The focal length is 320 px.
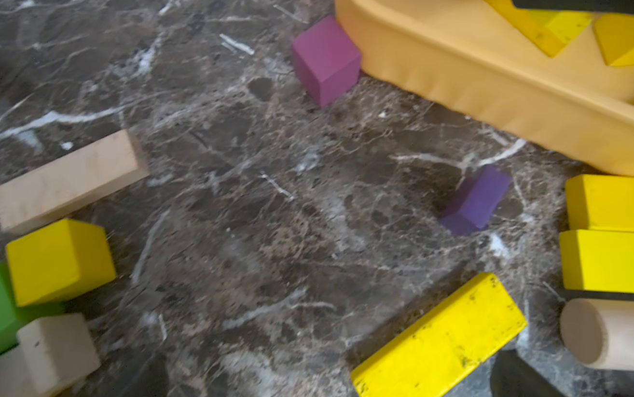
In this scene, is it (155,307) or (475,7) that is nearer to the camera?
(155,307)

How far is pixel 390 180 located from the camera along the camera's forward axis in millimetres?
195

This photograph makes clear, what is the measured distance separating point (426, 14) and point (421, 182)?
0.110m

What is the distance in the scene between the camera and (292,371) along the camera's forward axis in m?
0.176

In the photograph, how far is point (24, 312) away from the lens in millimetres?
160

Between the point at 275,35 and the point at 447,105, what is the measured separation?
12.0cm

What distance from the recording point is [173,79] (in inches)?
8.26

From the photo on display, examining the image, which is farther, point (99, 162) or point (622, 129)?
point (99, 162)

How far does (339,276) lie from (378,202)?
0.046m

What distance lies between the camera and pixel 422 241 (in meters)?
0.188

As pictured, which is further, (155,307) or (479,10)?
(479,10)

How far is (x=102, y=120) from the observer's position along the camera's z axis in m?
0.205

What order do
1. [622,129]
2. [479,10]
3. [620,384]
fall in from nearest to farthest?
[622,129], [620,384], [479,10]

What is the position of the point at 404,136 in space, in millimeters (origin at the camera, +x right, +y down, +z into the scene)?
(55, -37, 201)

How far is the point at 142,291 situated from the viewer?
0.608 ft

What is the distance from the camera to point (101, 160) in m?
0.185

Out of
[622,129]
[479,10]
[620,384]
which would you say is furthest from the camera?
[479,10]

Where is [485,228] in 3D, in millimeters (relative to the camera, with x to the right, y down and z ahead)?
(100, 16, 189)

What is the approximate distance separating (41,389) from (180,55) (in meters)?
0.180

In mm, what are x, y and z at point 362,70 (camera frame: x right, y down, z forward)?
(30, -79, 210)

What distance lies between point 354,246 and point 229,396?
0.319ft

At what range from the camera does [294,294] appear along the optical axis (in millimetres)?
183

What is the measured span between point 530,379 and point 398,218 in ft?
0.377
